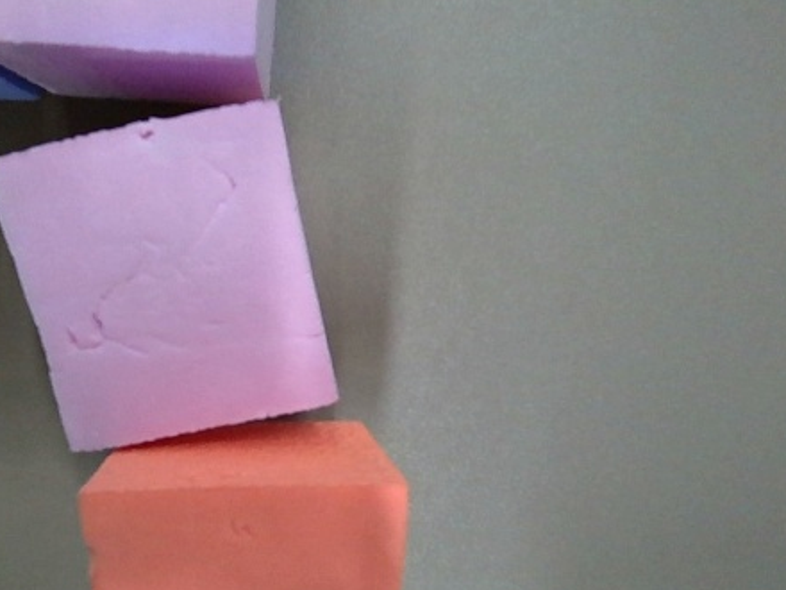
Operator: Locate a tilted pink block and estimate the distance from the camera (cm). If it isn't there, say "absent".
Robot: (167,295), 14 centimeters
